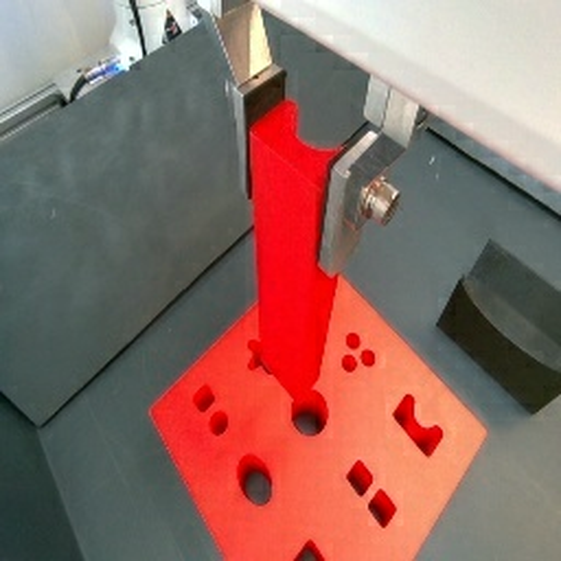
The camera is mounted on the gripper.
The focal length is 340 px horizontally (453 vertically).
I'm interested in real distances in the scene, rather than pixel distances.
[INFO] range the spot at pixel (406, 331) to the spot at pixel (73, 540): 39.4 centimetres
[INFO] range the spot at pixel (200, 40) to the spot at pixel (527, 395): 49.8 centimetres
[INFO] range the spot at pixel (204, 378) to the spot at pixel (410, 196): 36.3 centimetres
